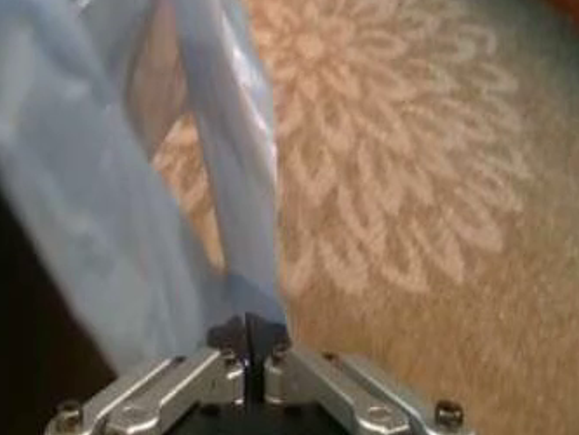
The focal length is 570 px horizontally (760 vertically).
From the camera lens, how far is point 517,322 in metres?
0.469

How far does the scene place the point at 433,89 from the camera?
1.929ft

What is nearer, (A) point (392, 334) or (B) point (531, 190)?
(A) point (392, 334)

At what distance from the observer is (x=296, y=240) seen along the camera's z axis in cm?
45.8

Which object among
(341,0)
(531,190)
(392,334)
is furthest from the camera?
(341,0)

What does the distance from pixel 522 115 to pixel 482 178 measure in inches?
3.86

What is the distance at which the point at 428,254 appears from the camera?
0.482 m

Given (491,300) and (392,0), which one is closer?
(491,300)

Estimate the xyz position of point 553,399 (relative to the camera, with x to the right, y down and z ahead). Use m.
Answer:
(0.185, 0.095, 0.443)

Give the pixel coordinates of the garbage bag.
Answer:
(32, 23)

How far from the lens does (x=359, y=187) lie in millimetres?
500

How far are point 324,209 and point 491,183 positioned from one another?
0.164 metres

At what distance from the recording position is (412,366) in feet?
1.401

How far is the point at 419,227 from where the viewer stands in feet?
1.621

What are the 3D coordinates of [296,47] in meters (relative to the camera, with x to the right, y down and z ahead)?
(0.006, -0.129, 0.570)

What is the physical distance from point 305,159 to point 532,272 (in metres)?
0.197

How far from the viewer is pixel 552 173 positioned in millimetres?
566

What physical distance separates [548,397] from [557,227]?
0.136 meters
